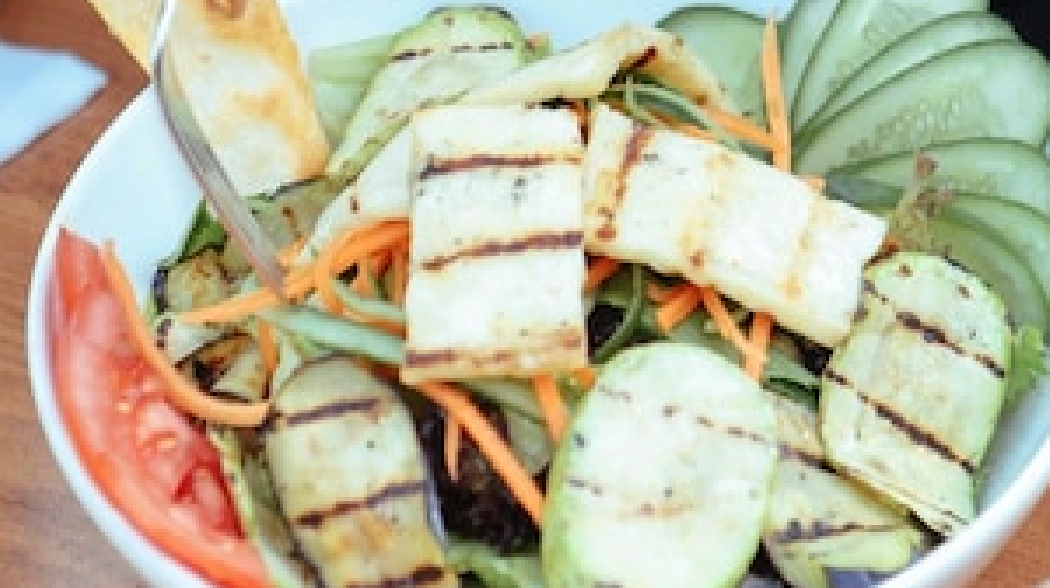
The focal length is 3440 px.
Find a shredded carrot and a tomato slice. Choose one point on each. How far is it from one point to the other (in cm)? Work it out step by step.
Shredded carrot: pixel (169, 369), depth ≈ 65.5 cm
Tomato slice: pixel (145, 432), depth ≈ 64.5 cm
Offset across the image ≈ 1.1 cm
Depth offset = 65.5 - 64.5 = 1.0 cm
Distance = √(offset across the image² + depth offset²) = √(1.1² + 1.0²) = 1.5 cm
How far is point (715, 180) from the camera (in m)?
0.650
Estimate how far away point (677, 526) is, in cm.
60.0
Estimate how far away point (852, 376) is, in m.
0.638
